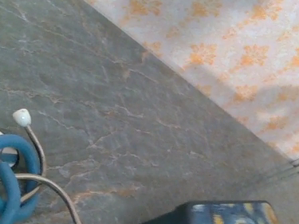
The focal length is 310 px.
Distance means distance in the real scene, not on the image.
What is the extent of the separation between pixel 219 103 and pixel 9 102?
46.6 centimetres

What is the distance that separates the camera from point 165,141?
39.4 centimetres

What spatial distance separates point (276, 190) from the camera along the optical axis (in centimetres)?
61.2

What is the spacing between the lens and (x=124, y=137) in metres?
0.336

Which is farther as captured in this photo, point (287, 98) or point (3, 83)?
point (287, 98)

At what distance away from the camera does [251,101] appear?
2.134ft

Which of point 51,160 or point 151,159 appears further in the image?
point 151,159

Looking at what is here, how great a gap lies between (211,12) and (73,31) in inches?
9.00

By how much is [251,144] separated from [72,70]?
42.5 centimetres

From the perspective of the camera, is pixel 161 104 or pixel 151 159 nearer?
pixel 151 159

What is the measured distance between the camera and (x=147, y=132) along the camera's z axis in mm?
372

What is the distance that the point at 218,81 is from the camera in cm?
60.0

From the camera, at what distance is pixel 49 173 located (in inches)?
9.63

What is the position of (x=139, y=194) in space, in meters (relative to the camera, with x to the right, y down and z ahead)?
(-0.010, 0.083, 0.310)

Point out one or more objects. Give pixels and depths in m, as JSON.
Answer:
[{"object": "blue stethoscope", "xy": [16, 175], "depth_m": 0.205}]

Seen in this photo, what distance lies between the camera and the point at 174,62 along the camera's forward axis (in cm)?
55.1

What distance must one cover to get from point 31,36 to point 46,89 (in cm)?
6.0

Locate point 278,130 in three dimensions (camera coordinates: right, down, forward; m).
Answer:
(0.304, 0.044, 0.734)
